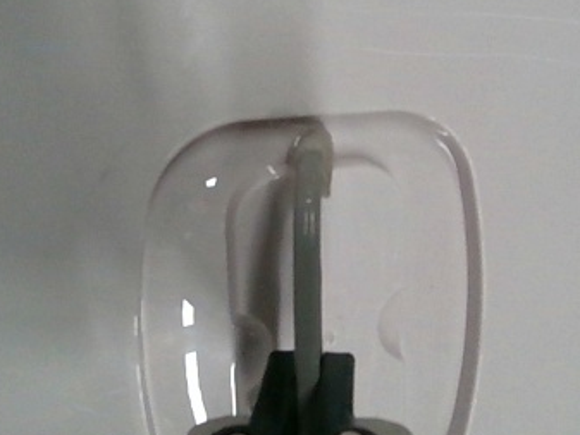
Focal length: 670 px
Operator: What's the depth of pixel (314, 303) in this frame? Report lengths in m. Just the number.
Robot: 0.155
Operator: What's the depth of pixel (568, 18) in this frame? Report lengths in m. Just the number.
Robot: 0.186
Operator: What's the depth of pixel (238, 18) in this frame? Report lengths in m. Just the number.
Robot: 0.160
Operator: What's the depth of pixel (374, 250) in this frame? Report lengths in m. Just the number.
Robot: 0.187
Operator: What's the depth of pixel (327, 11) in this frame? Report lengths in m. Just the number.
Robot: 0.165
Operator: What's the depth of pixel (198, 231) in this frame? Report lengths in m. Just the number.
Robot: 0.174
